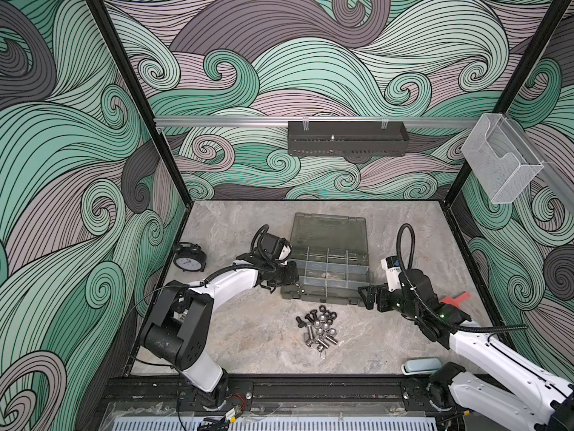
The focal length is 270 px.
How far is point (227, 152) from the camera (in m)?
1.089
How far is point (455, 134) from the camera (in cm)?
102.7
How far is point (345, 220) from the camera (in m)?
1.172
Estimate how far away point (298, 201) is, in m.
1.253
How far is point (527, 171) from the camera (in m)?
0.771
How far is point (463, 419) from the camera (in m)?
0.718
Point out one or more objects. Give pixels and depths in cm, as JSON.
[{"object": "black alarm clock", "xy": [189, 257], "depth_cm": 94.6}, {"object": "pale blue rectangular case", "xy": [414, 366], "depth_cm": 76.3}, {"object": "black base rail", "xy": [244, 395], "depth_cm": 74.7}, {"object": "white slotted cable duct", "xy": [348, 425], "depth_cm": 71.3}]
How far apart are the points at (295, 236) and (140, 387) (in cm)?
67.1
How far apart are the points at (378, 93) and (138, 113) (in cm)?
80.7
